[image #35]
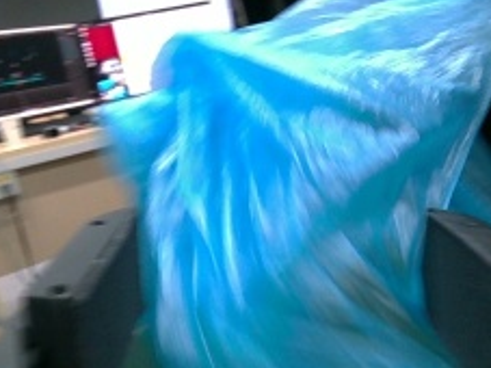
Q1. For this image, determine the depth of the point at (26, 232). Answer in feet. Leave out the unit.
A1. 5.2

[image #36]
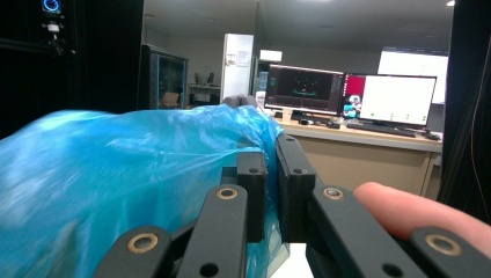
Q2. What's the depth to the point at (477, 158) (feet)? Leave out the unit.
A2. 3.7

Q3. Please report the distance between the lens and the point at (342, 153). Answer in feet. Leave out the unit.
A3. 5.5

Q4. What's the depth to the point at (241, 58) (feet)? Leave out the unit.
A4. 16.0

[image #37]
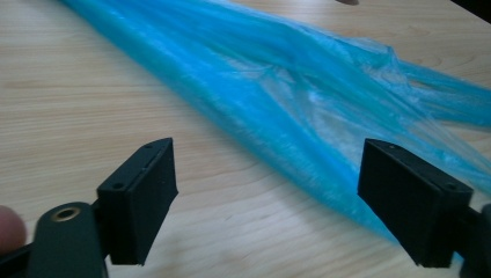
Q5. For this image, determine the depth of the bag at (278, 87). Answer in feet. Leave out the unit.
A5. 0.7

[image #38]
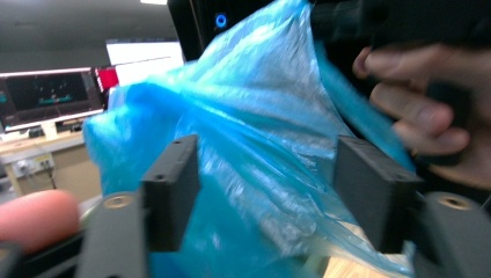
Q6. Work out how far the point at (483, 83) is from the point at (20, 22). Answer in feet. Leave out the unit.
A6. 21.5

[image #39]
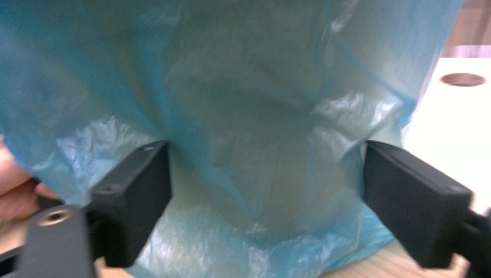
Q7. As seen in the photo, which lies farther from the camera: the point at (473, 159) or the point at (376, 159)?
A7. point at (473, 159)

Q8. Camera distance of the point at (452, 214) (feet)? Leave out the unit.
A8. 0.2

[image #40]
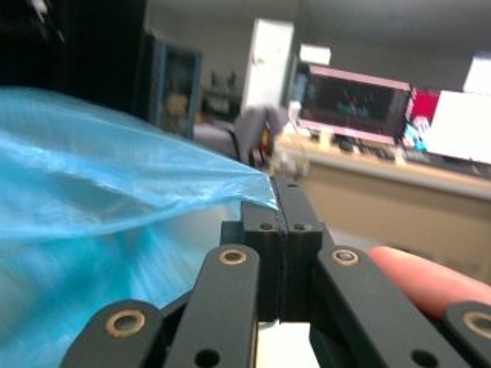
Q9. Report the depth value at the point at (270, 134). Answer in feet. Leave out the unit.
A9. 13.7

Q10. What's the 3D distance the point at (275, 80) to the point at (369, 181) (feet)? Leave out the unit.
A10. 11.7

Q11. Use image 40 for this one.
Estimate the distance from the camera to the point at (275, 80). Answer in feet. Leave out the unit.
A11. 16.0

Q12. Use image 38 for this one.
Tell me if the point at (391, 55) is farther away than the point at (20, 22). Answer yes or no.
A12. No

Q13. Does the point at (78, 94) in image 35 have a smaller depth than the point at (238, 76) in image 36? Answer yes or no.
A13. Yes

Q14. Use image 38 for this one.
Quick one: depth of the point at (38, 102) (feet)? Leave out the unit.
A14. 5.3

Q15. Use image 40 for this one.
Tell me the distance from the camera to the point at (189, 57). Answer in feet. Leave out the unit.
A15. 6.1

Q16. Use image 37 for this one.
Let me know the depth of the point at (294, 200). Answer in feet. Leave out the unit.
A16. 0.5

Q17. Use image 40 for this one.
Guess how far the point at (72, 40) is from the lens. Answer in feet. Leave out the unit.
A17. 4.6

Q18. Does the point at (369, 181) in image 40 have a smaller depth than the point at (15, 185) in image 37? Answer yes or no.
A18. No

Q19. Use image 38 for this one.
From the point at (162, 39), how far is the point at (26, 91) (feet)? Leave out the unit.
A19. 13.4

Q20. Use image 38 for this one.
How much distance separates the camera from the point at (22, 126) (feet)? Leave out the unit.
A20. 5.1

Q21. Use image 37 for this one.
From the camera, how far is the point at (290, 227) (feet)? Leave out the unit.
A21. 0.5

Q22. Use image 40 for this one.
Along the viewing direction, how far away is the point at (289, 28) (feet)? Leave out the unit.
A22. 15.2

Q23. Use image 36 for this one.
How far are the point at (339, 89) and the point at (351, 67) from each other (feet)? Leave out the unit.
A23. 17.8

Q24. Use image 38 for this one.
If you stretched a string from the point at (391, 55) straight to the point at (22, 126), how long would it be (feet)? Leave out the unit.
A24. 6.7

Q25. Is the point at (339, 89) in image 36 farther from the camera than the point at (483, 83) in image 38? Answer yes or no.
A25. Yes

